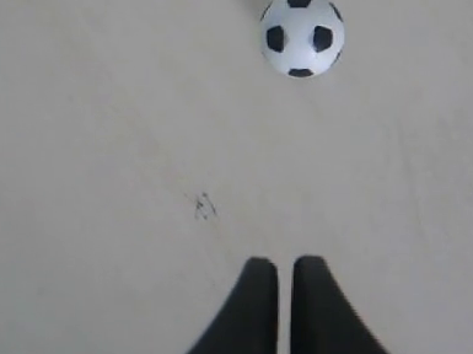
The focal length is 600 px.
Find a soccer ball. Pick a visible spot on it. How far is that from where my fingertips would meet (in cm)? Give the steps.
Where the fingertips would meet: at (286, 299), depth ≈ 12.0 cm
Soccer ball: at (304, 32), depth ≈ 23.0 cm
Forward = object depth - fingertip depth = 23.0 - 12.0 = 11.0 cm
Right of the fingertips ≈ 0.6 cm
Down from the fingertips ≈ -7.2 cm
Straight-line distance = sqrt(forward^2 + right^2 + down^2) = sqrt(11.0^2 + 0.6^2 + (-7.2)^2) = 13.2 cm
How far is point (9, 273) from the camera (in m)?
0.287
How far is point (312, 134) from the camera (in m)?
0.264
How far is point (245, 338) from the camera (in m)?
0.085
